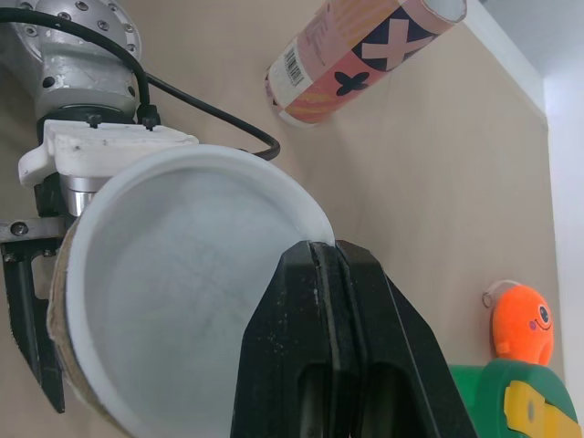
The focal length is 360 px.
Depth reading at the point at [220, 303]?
Around 100 millimetres.
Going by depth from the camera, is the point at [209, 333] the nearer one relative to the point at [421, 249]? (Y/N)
Y
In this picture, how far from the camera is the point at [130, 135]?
Around 136 millimetres.
